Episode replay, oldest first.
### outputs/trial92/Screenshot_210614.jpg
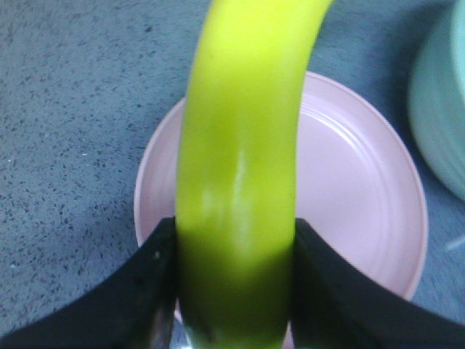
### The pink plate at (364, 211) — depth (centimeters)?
26.4 cm

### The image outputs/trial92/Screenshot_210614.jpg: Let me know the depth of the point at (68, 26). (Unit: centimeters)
26.0 cm

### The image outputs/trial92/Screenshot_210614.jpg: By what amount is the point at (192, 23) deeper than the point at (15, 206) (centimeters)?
6.1 cm

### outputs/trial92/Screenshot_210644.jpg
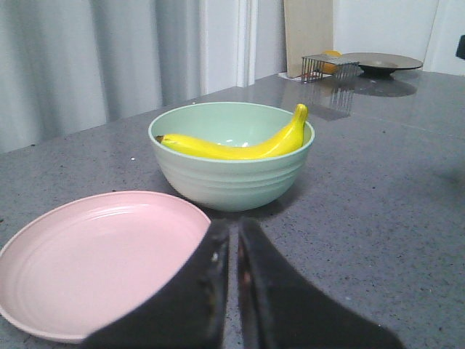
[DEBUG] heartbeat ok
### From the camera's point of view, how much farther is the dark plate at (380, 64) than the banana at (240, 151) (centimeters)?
72.5 cm

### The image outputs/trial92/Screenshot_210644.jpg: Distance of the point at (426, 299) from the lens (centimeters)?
32.5 cm

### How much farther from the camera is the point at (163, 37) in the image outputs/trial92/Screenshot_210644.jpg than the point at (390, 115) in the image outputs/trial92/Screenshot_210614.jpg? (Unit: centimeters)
46.1 cm

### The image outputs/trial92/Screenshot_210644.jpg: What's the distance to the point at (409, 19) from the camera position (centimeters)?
115.8 cm

